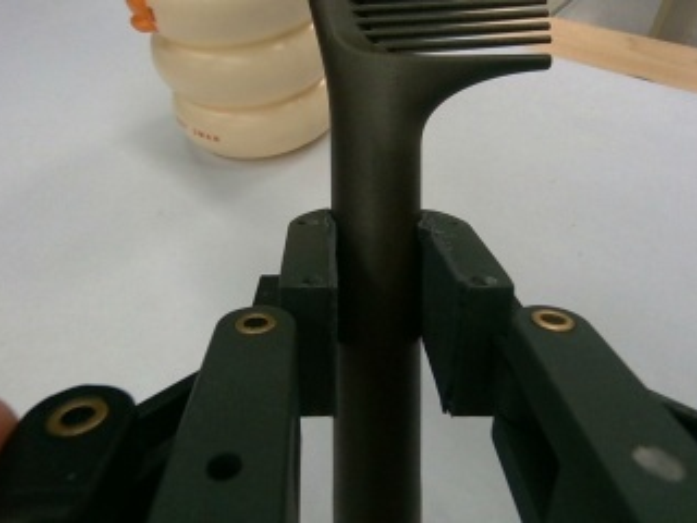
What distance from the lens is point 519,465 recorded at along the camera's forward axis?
7.1 cm

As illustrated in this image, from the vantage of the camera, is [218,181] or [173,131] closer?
[218,181]

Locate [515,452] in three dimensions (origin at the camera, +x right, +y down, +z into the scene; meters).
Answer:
(0.025, 0.029, 0.072)

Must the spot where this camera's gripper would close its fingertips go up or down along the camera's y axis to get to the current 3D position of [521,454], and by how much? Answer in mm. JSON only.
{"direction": "down", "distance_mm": 22}

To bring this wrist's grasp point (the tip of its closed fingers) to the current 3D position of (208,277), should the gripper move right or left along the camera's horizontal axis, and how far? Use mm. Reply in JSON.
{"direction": "left", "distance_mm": 71}

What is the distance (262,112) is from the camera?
0.801ft

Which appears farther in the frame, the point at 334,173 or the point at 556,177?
the point at 556,177

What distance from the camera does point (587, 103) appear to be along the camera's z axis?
283mm

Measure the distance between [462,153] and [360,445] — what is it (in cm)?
19.6

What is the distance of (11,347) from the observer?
0.650 feet

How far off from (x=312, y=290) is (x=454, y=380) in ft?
0.10

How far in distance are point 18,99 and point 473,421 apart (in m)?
0.37

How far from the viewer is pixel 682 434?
5.3 centimetres

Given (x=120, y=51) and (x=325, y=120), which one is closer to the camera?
(x=325, y=120)

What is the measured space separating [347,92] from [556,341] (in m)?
0.06

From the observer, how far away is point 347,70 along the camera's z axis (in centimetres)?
9.6

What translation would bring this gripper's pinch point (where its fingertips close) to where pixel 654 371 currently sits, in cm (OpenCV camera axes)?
(10.4, 3.3, 5.9)

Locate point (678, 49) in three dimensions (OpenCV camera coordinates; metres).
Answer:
(0.245, -0.158, 0.352)

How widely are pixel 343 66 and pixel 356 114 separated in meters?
0.01

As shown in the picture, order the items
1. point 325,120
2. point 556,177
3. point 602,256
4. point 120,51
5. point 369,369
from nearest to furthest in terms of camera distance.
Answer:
point 369,369 < point 602,256 < point 556,177 < point 325,120 < point 120,51

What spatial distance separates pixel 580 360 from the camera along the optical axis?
6.6 cm

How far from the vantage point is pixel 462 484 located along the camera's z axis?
0.499 ft

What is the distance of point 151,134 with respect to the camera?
0.962 feet

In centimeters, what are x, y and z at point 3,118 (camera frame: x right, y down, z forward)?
(-23.7, -9.8, 31.8)

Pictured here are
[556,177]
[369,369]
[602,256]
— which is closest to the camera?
[369,369]

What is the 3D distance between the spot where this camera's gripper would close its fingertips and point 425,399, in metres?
0.08

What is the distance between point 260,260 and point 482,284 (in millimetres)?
157
